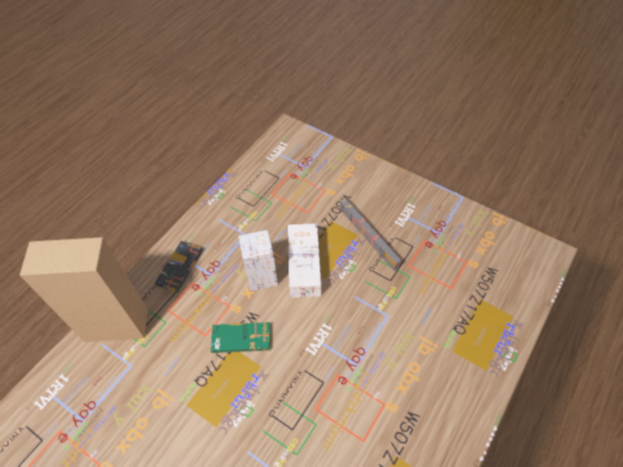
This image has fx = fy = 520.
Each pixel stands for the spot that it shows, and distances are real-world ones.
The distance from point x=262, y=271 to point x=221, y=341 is 11.5 cm.
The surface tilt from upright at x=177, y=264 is 90 degrees.
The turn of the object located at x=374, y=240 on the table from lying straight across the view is 56 degrees.
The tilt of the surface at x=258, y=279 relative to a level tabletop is 90 degrees.
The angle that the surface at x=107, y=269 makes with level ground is 90 degrees.
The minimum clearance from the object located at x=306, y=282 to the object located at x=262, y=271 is 2.0 cm.
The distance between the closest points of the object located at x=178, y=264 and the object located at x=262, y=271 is 8.2 cm.
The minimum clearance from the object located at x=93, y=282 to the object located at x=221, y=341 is 10.0 cm.
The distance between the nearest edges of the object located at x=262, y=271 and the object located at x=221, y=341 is 5.8 cm.
